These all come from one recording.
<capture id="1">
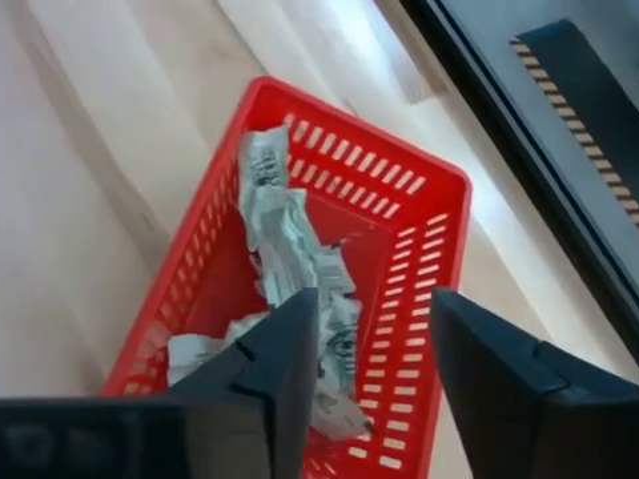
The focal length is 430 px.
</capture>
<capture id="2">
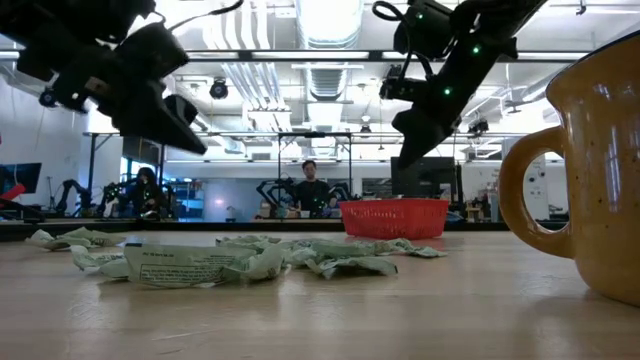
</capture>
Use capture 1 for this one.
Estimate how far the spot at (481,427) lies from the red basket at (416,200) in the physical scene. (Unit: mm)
156 millimetres.
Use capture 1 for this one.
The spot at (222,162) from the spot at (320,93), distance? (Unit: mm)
118 millimetres.
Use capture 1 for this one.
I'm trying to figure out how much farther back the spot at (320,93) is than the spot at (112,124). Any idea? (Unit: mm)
46 millimetres.
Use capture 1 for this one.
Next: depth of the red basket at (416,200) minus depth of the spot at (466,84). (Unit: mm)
-79 millimetres.
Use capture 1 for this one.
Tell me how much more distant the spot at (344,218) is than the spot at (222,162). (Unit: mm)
69 millimetres.
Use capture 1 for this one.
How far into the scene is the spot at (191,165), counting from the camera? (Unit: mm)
224 millimetres.
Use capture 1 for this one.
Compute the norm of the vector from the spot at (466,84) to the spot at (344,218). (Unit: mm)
148 millimetres.
